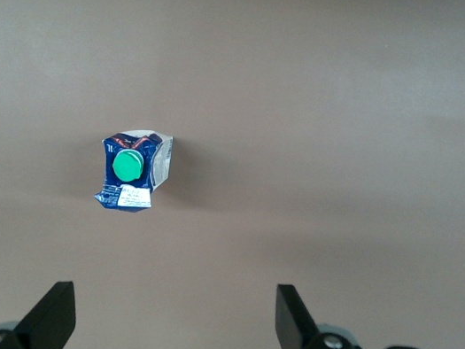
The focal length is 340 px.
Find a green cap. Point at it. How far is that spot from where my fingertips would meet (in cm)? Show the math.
Where the fingertips would meet: at (178, 292), depth: about 16.4 cm
Green cap: at (129, 161), depth: about 35.8 cm
Ahead = object depth - fingertip depth = 35.8 - 16.4 = 19.4 cm
Right of the fingertips: about -6.4 cm
Down from the fingertips: about -6.6 cm
Total distance = sqrt(ahead^2 + right^2 + down^2) = sqrt(19.4^2 + (-6.4)^2 + (-6.6)^2) = 21.5 cm
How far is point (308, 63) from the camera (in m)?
0.54
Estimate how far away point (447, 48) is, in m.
0.54
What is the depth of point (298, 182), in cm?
57.2
